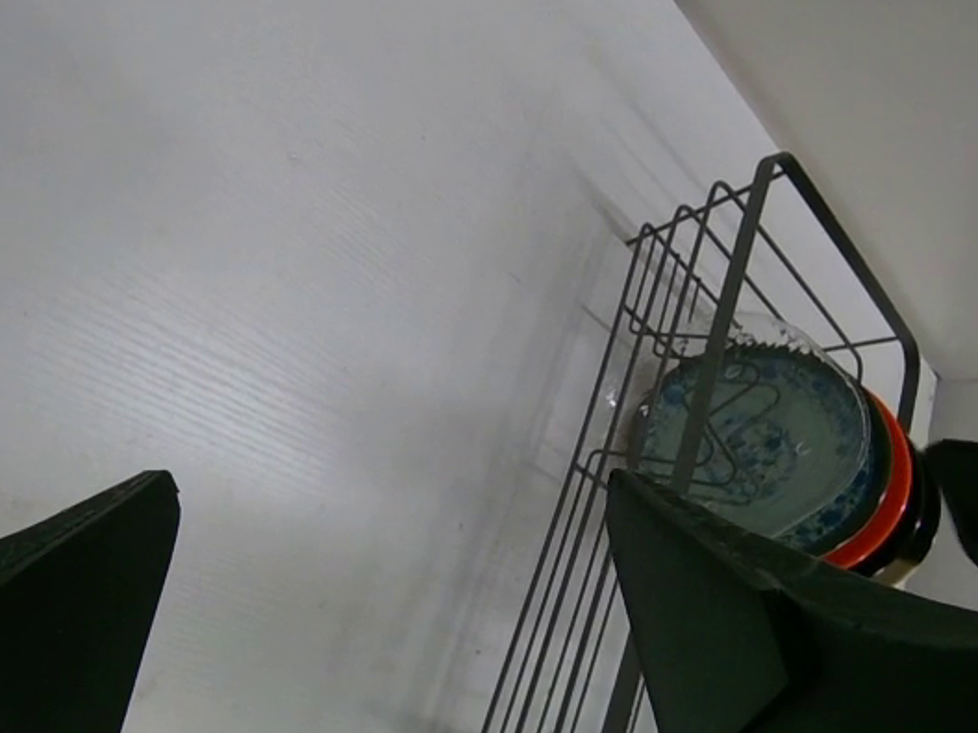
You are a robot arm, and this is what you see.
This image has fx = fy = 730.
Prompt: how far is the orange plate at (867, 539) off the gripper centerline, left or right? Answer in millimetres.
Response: right 267 mm

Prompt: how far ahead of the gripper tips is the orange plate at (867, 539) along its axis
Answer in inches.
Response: 4.7 in

